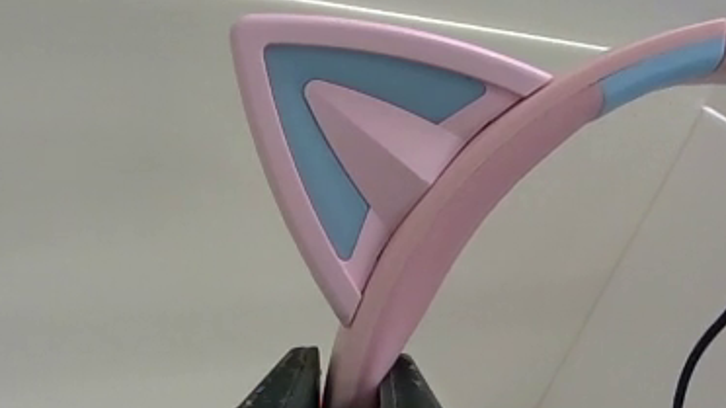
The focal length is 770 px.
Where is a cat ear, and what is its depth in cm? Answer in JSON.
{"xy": [360, 108], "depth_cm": 13.2}
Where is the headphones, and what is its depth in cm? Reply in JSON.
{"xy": [395, 135], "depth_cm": 13.2}
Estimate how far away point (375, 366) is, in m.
0.129
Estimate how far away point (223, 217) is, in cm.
57.9
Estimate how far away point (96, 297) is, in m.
0.569
